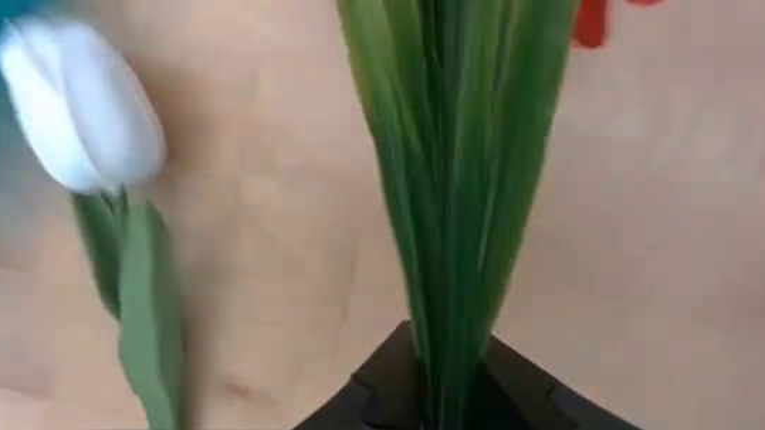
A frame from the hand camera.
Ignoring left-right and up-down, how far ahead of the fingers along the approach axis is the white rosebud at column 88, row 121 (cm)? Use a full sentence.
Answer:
Along where the gripper points, the separation between its tips and the white rosebud at column 88, row 121 is 2.6 cm.
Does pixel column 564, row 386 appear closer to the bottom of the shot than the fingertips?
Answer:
Yes.
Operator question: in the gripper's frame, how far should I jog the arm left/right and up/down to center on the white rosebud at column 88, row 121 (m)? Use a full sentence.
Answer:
Aligning the claw with the white rosebud at column 88, row 121 in gripper coordinates takes 0.090 m left and 0.048 m up.
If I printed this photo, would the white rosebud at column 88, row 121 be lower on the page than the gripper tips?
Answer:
No.
